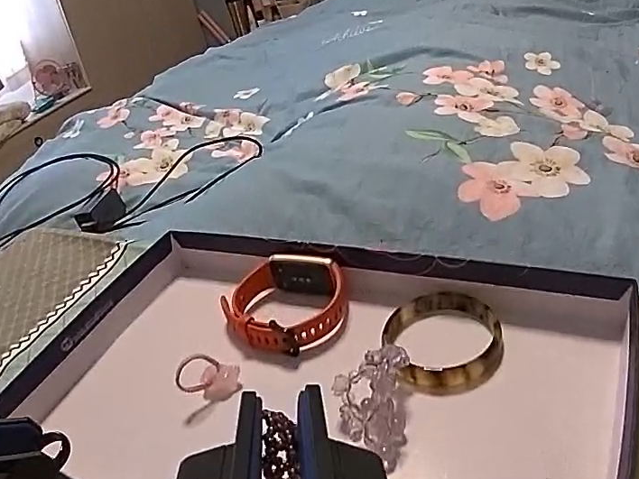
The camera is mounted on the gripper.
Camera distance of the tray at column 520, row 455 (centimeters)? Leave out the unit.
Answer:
21.1
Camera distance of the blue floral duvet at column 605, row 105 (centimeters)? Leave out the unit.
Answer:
65.1
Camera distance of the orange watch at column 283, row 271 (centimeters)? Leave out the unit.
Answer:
33.4
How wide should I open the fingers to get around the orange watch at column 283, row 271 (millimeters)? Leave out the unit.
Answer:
68
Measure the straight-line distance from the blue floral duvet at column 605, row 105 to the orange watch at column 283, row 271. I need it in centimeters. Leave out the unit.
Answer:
60.3
